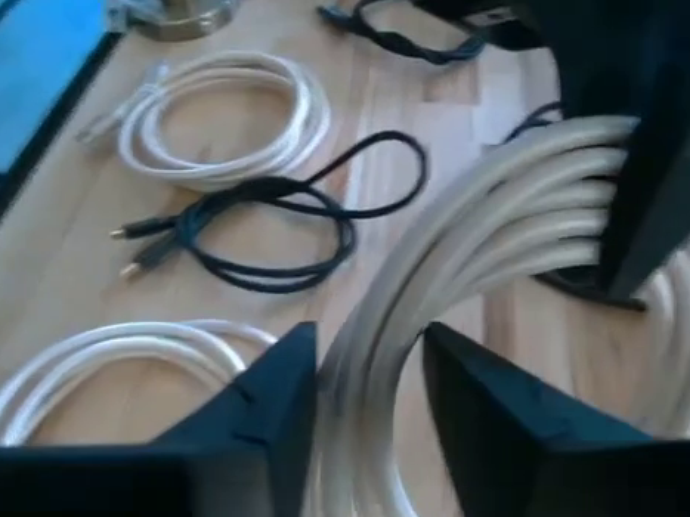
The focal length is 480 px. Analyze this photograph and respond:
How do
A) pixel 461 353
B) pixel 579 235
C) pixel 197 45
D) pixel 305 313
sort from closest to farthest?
pixel 461 353, pixel 579 235, pixel 305 313, pixel 197 45

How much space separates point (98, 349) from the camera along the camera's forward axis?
23.8 centimetres

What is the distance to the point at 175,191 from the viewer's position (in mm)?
322

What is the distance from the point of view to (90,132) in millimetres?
334

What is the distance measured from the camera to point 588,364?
0.250m

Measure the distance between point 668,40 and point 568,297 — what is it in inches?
7.44

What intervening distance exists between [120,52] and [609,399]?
17.60 inches

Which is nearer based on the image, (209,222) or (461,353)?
(461,353)

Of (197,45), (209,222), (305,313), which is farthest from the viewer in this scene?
(197,45)

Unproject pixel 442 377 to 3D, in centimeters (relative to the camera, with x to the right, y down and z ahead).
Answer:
(1.8, 2.2, 9.0)

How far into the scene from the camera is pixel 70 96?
38.0 cm

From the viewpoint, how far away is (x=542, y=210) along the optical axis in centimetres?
11.0

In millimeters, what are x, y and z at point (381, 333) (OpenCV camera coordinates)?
(8, 16, 103)

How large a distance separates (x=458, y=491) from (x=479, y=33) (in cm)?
16.8

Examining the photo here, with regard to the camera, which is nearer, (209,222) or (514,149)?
(514,149)

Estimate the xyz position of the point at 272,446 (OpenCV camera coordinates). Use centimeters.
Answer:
(-0.9, 2.3, 5.9)

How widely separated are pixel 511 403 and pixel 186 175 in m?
0.272

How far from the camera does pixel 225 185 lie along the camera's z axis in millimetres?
309

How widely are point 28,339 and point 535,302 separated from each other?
288 millimetres

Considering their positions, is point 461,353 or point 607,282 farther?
point 607,282

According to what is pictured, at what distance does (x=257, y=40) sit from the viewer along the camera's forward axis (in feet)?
1.362

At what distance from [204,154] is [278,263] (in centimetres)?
11.2

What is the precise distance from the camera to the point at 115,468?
35mm
